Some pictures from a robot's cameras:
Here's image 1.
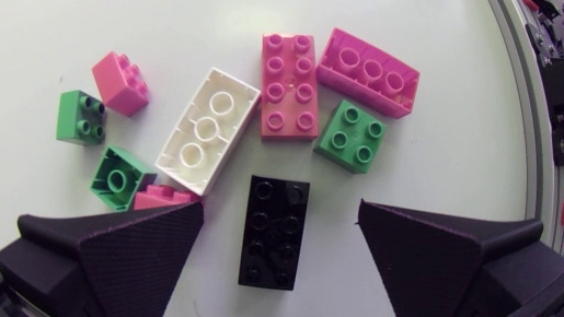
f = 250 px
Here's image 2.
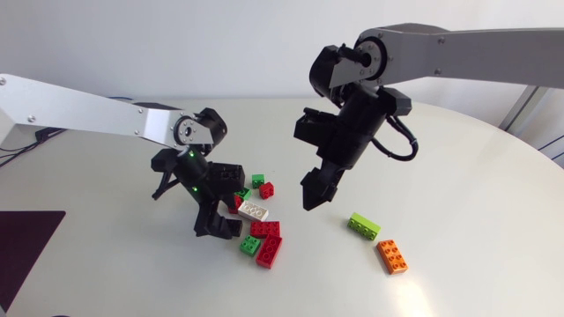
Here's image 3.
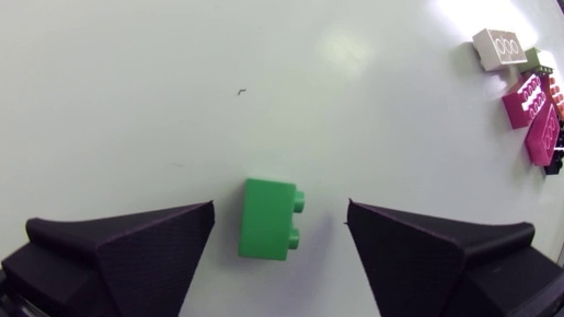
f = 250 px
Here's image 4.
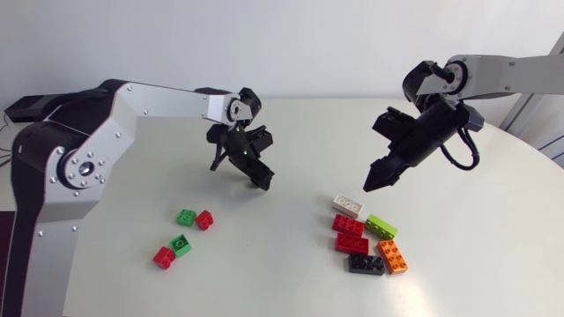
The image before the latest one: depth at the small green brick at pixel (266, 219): 9.1 centimetres
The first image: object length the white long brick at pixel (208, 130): 6.3 centimetres
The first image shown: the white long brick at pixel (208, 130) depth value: 13.0 centimetres
